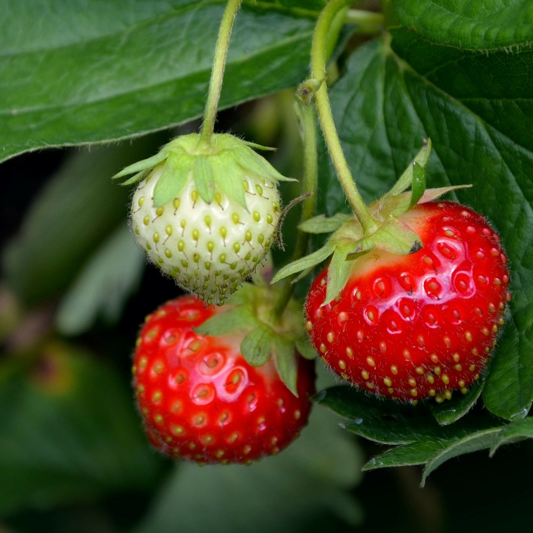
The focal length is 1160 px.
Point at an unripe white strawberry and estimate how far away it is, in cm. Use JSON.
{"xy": [204, 212], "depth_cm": 16.2}
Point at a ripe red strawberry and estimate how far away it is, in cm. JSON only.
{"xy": [417, 309], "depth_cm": 16.2}
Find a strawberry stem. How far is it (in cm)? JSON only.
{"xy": [306, 202], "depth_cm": 17.4}
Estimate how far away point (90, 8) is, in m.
0.202
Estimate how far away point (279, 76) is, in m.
0.196
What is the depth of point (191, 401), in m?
0.182
